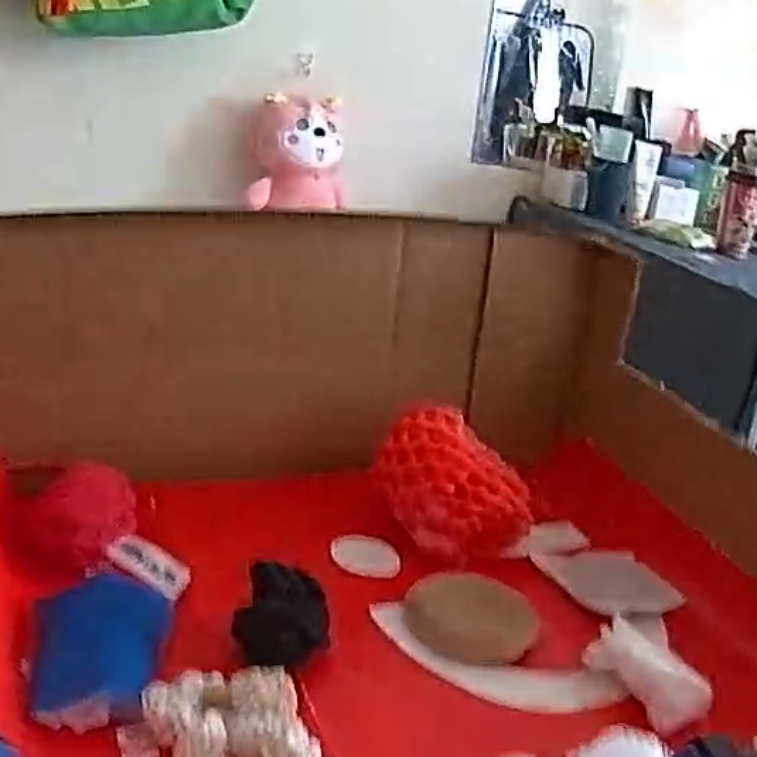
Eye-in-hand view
1. After flipping this image so left swaps with right, is the red plush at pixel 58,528 on the right or left?
right
2. If a robot asked for the item further right, in the camera's view, chose wrongly, which did it take, the red crocheted ball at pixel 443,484 or the red plush?
the red plush
3. If the cardboard box at pixel 152,343 is the target, which direction of camera turn would worsen the aim, right or left?
right
4. Which way should the cardboard box at pixel 152,343 slide to get farther from the centre of the photo, right or left?
left
